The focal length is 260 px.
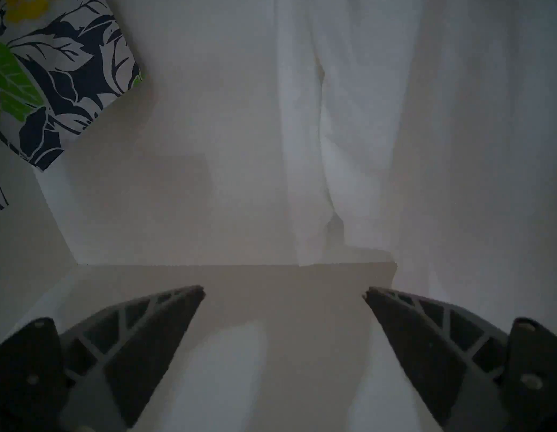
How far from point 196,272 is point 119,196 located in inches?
9.59

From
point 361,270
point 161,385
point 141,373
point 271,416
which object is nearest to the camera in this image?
point 141,373

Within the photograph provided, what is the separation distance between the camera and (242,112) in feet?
1.45

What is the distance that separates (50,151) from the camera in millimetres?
359

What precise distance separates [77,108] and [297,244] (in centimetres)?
46.7

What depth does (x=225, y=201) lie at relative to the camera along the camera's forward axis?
53.2cm

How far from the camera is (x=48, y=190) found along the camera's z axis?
0.59 metres

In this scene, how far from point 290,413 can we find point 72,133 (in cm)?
51.8

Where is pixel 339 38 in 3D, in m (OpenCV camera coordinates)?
(0.078, -0.231, 0.314)

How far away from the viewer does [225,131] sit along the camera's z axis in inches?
18.21

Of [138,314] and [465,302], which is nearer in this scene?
[138,314]

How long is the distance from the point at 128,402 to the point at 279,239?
1.623ft

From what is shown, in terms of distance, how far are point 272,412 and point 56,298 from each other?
0.60m

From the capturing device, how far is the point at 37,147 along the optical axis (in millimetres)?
343

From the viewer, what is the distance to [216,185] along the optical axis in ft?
1.70

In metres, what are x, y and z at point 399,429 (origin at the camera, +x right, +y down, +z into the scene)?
(0.142, 0.253, 0.261)

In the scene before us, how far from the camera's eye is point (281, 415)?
0.30 meters

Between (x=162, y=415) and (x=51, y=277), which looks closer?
(x=162, y=415)

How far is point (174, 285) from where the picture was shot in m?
0.57

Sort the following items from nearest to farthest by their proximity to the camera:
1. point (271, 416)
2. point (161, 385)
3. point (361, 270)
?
1. point (271, 416)
2. point (161, 385)
3. point (361, 270)

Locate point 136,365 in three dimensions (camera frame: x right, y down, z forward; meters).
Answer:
(-0.041, 0.043, 0.069)

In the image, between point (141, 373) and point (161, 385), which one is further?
point (161, 385)

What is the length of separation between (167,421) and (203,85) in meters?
0.51
